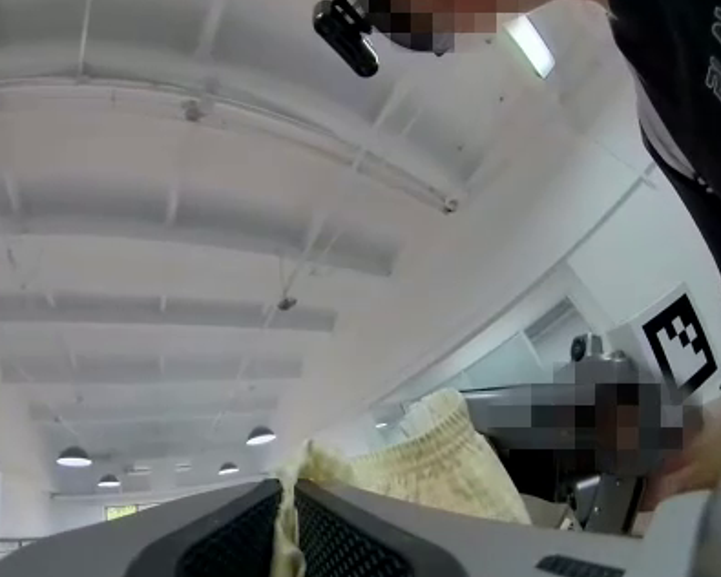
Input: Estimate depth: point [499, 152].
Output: Approximately 305.6 cm.
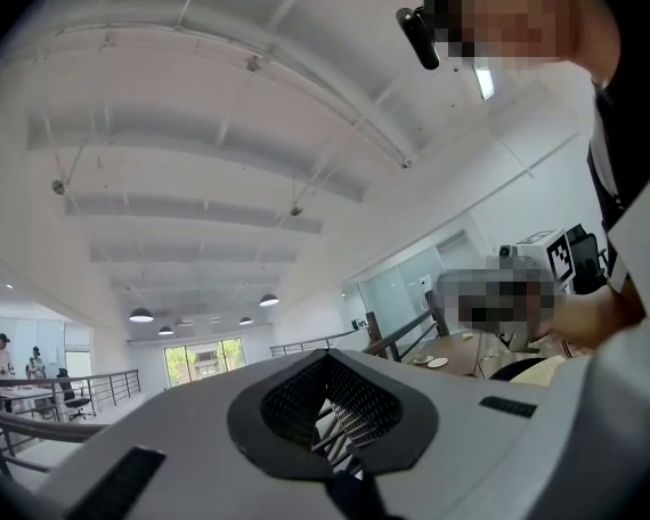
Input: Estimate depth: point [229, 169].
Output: Approximately 230.8 cm.
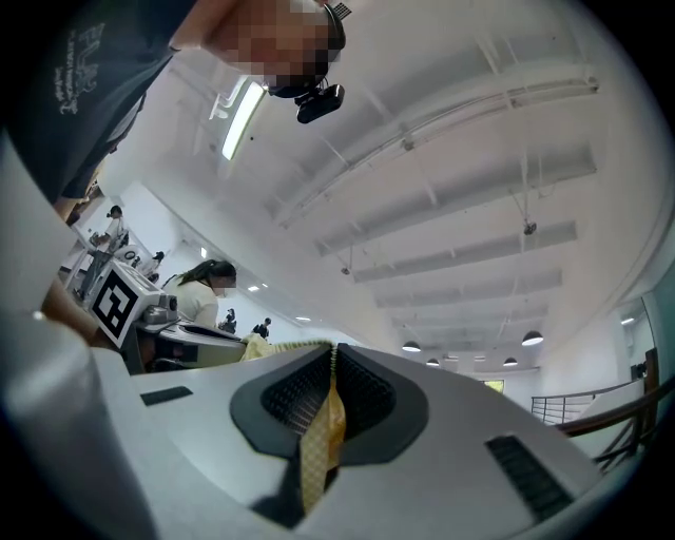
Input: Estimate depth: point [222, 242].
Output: Approximately 288.4 cm.
